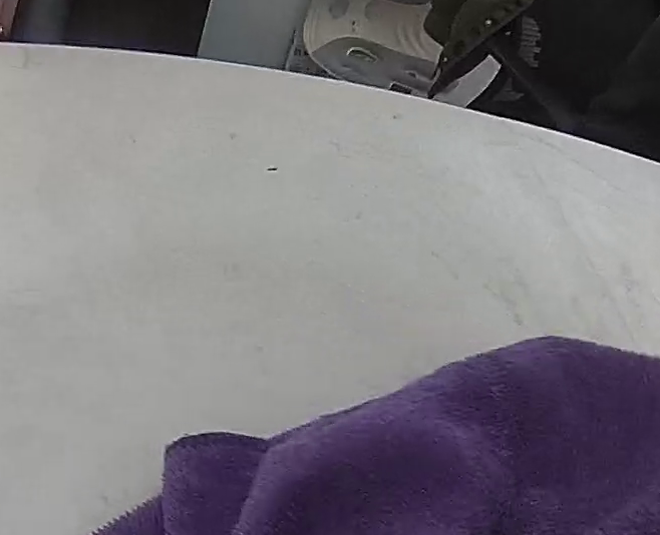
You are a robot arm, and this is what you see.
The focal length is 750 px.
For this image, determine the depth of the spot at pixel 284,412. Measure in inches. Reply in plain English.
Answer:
Its depth is about 10.3in.
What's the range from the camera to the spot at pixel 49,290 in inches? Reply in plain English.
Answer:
Its depth is about 10.7in.
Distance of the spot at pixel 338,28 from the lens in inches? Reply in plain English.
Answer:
75.1in from the camera.
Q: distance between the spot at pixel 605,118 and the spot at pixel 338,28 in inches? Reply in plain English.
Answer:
Close to 38.4in.
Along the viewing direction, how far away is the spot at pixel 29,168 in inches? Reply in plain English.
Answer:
12.7in, roughly.
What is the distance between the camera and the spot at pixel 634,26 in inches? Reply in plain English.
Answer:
Roughly 52.5in.
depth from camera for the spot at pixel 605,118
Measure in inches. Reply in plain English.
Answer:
Approximately 43.6in.
